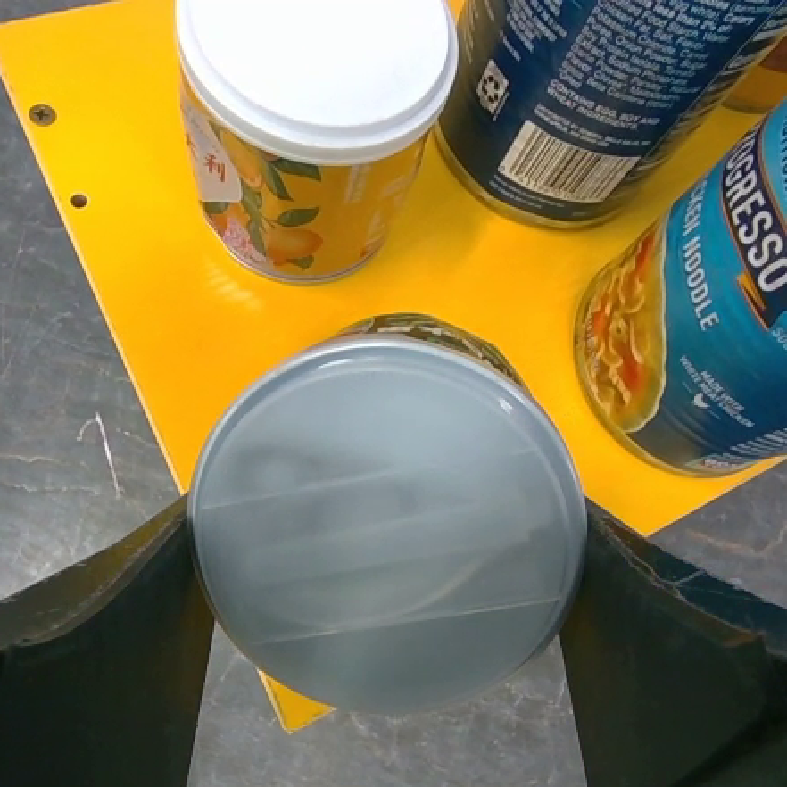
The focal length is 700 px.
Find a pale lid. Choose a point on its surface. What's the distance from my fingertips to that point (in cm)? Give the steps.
Where the fingertips would meet: at (385, 509), depth ≈ 14.9 cm
Pale lid: at (320, 81), depth ≈ 15.6 cm
Forward = object depth - fingertip depth = 15.6 - 14.9 = 0.7 cm
Right of the fingertips ≈ -1.5 cm
Down from the fingertips ≈ -9.5 cm
Straight-line distance = √(forward² + right² + down²) = √(0.7² + (-1.5)² + (-9.5)²) = 9.6 cm
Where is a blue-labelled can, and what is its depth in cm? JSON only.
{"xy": [784, 316], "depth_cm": 15.0}
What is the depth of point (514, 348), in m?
0.231
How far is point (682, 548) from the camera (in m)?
0.609
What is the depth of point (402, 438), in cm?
11.6
